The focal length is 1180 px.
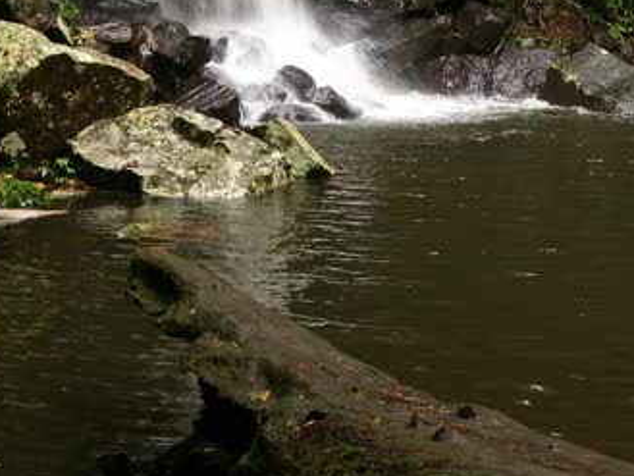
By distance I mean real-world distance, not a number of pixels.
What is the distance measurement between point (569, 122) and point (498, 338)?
12.1 meters

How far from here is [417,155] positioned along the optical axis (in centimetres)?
1499

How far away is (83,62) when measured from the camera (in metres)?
13.1

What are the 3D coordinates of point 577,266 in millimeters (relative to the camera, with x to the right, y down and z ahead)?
(1958, 217, 8796)

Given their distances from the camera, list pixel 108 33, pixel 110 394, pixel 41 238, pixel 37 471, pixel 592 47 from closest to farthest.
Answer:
pixel 37 471 → pixel 110 394 → pixel 41 238 → pixel 108 33 → pixel 592 47

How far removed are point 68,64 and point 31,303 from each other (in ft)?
18.7

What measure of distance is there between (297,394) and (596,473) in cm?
115

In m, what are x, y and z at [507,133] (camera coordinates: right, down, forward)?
(2.77, -1.51, 17.05)

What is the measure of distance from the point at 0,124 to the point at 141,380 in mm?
7177

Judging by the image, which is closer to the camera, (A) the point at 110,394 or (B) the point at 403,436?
(B) the point at 403,436

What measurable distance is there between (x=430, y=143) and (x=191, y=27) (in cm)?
742

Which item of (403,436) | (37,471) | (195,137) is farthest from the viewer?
(195,137)

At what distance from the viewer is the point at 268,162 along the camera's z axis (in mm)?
12841

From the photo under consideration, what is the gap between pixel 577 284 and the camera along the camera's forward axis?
8267 mm

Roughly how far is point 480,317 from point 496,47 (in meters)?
16.5

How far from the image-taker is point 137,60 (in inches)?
645

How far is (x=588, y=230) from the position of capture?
1015 cm

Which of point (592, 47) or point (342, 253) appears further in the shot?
point (592, 47)

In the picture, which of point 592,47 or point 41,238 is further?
point 592,47

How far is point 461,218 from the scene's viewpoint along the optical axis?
421 inches

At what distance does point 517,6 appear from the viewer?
24.7 meters

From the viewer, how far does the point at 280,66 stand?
2090 centimetres

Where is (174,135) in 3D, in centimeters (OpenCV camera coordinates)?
(-155, -111, 1297)
